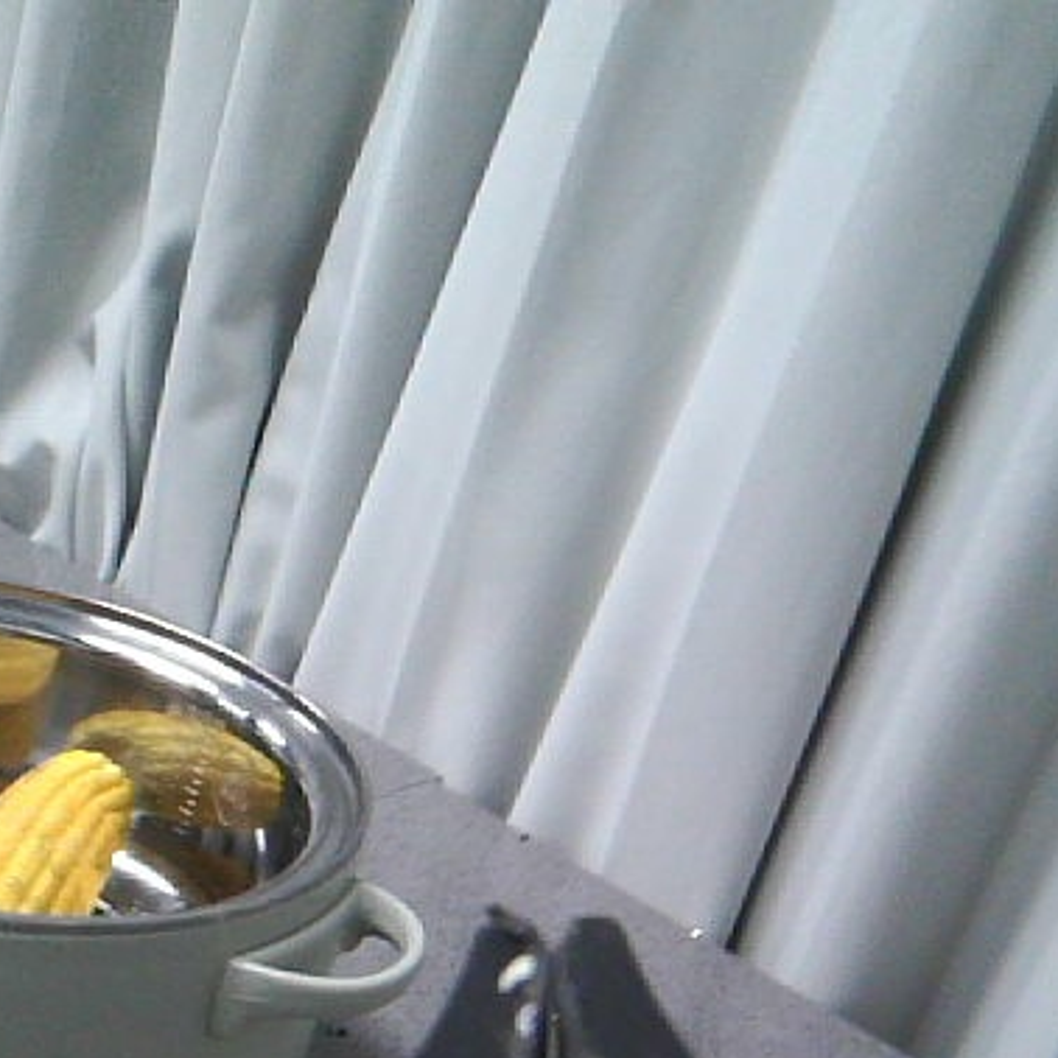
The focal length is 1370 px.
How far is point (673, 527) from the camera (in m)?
0.751
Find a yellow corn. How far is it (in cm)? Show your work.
Position in the image: (197, 771)
Edge pixels: (165, 818), (188, 714)
Apparent size = sqrt((188 - 165)**2 + (818 - 714)**2) = 107 px
Physical size ~ 4.2 cm
Depth = focal length * physical size / apparent size = 1370 * 4.2 / 107 = 53.8 cm
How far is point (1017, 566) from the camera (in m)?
0.672
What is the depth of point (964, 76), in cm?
63.7
